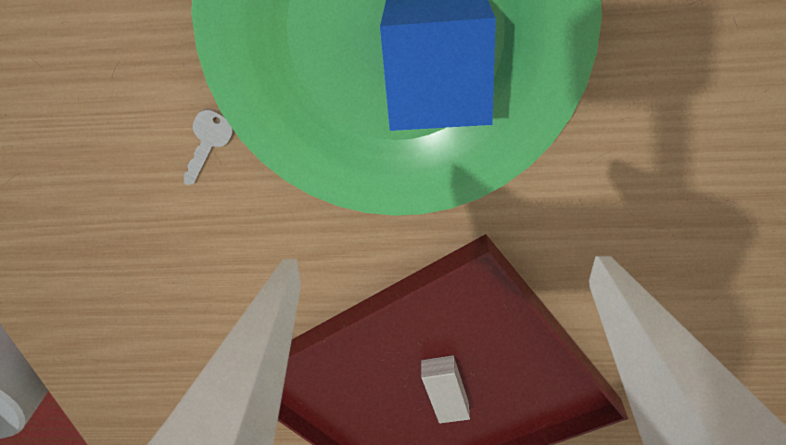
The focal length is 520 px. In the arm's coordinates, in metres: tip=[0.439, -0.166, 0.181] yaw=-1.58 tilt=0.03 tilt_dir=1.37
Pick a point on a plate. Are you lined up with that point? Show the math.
Plate: at (336, 105)
Where the gripper would land: (435, 96)
Offset right in the picture ~ -0.049 m
Offset up in the picture ~ -0.022 m
Picture right, in the arm's axes = (cos(yaw), sin(yaw)) = (cos(-1.58), sin(-1.58)) = (-0.009, -1.000)
Picture up, in the arm's axes = (-sin(yaw), cos(yaw)) = (1.000, -0.009)
Move = offset right * picture right + offset up * picture up = -0.049 * (-0.009, -1.000) + (-0.022) * (1.000, -0.009) = (-0.022, 0.049) m
Target = tip + move = (0.439, -0.166) + (-0.022, 0.049) = (0.417, -0.117) m
Distance to move = sqrt((-0.022)**2 + 0.049**2) = 0.054 m
Lined up (within 0.02 m)? 0.054 >= 0.02, so no
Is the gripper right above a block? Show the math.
Block: at (438, 63)
Where the gripper would land: (435, 96)
Offset right in the picture ~ 0.001 m
Offset up in the picture ~ 0.014 m
Picture right, in the arm's axes = (cos(yaw), sin(yaw)) = (cos(-1.58), sin(-1.58)) = (-0.009, -1.000)
Picture up, in the arm's axes = (-sin(yaw), cos(yaw)) = (1.000, -0.009)
Move = offset right * picture right + offset up * picture up = 0.001 * (-0.009, -1.000) + 0.014 * (1.000, -0.009) = (0.014, -0.001) m
Target = tip + move = (0.439, -0.166) + (0.014, -0.001) = (0.453, -0.167) m
Distance to move = sqrt(0.014**2 + (-0.001)**2) = 0.014 m
Lined up (within 0.02 m)? 0.014 < 0.02, so yes
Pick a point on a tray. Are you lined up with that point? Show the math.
Tray: at (438, 322)
Where the gripper would land: (435, 96)
Offset right in the picture ~ 0.009 m
Offset up in the picture ~ -0.181 m
Picture right, in the arm's axes = (cos(yaw), sin(yaw)) = (cos(-1.58), sin(-1.58)) = (-0.009, -1.000)
Picture up, in the arm's axes = (-sin(yaw), cos(yaw)) = (1.000, -0.009)
Move = offset right * picture right + offset up * picture up = 0.009 * (-0.009, -1.000) + (-0.181) * (1.000, -0.009) = (-0.181, -0.007) m
Target = tip + move = (0.439, -0.166) + (-0.181, -0.007) = (0.258, -0.173) m
Distance to move = sqrt((-0.181)**2 + (-0.007)**2) = 0.181 m
Lined up (within 0.02 m)? 0.181 >= 0.02, so no
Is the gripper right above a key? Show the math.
Key: at (208, 138)
Where the gripper would land: (435, 96)
Offset right in the picture ~ -0.121 m
Offset up in the picture ~ -0.042 m
Picture right, in the arm's axes = (cos(yaw), sin(yaw)) = (cos(-1.58), sin(-1.58)) = (-0.009, -1.000)
Picture up, in the arm's axes = (-sin(yaw), cos(yaw)) = (1.000, -0.009)
Move = offset right * picture right + offset up * picture up = -0.121 * (-0.009, -1.000) + (-0.042) * (1.000, -0.009) = (-0.041, 0.121) m
Target = tip + move = (0.439, -0.166) + (-0.041, 0.121) = (0.398, -0.045) m
Distance to move = sqrt((-0.041)**2 + 0.121**2) = 0.128 m
Lined up (within 0.02 m)? 0.128 >= 0.02, so no
